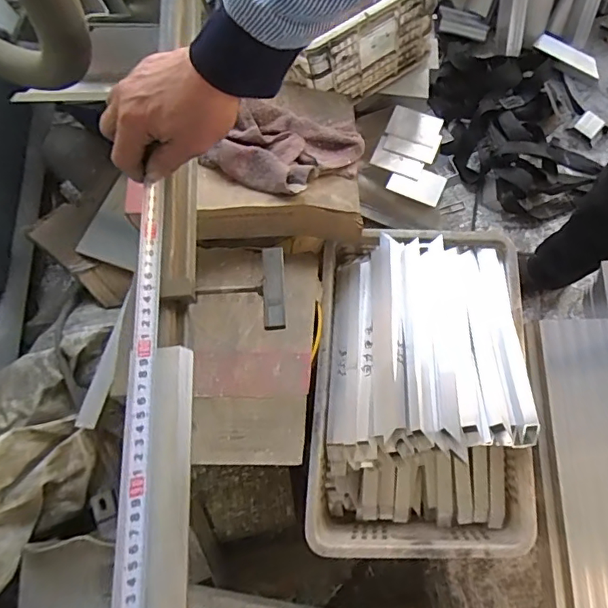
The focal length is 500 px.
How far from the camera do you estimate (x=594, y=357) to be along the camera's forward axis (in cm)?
80.9

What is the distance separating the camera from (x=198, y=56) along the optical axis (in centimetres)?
37.6

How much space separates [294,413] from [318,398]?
0.154 feet

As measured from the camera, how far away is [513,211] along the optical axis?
45.48 inches

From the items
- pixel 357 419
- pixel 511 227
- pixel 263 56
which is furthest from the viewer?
pixel 511 227

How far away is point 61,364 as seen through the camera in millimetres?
1091

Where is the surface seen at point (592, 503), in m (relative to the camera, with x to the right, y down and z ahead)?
(0.484, 0.331, 0.811)

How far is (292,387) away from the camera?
834 mm

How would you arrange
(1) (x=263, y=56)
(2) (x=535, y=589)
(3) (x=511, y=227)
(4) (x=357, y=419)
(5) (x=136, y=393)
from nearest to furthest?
(1) (x=263, y=56)
(5) (x=136, y=393)
(4) (x=357, y=419)
(2) (x=535, y=589)
(3) (x=511, y=227)

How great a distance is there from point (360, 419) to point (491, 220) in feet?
2.148

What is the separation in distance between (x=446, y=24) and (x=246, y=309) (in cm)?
101.2

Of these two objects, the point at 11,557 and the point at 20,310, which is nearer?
the point at 11,557

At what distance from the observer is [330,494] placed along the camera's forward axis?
90.5 cm

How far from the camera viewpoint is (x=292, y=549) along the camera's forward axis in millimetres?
1076

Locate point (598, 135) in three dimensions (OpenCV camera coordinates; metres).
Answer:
(0.785, -0.447, 1.155)

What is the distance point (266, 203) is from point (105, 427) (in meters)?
0.560

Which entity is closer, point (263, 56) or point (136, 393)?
point (263, 56)

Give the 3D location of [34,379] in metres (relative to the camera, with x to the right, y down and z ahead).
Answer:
(-0.478, 0.124, 1.074)

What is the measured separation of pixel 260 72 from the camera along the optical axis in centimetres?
38.3

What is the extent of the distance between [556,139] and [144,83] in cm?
114.4

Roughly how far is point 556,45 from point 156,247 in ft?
4.186

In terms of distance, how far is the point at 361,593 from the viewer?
3.495 ft
